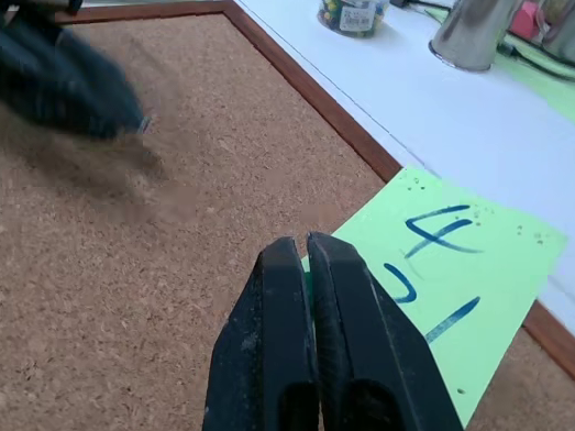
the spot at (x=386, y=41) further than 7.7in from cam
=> Yes.
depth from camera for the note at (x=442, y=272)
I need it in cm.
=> Depth: 13cm.
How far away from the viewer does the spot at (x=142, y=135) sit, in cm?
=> Looks like 21cm.
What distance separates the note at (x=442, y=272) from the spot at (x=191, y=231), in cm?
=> It comes to 10cm.
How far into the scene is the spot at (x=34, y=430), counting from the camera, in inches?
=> Somewhere near 5in.
